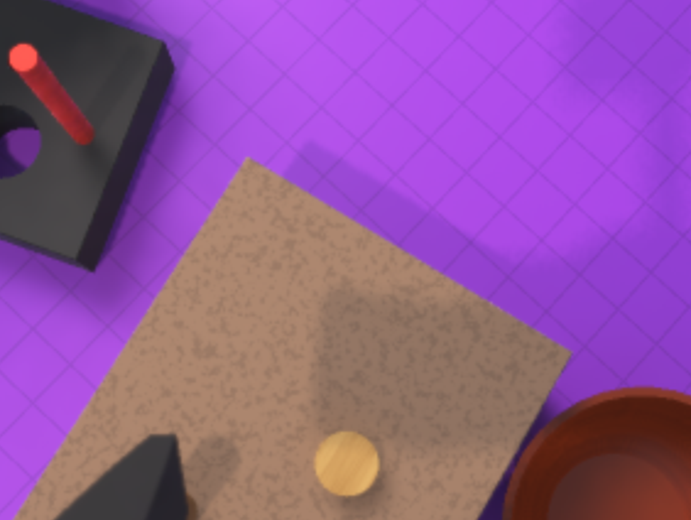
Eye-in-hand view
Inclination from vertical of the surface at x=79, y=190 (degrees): 90
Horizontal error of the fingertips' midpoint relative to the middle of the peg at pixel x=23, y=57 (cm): 15
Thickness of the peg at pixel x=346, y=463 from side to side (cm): 2
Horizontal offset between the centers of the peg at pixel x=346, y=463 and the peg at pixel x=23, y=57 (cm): 14
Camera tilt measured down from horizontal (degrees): 78
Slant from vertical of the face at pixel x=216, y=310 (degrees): 90
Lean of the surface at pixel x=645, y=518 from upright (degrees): 90
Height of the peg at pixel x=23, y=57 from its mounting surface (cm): 6
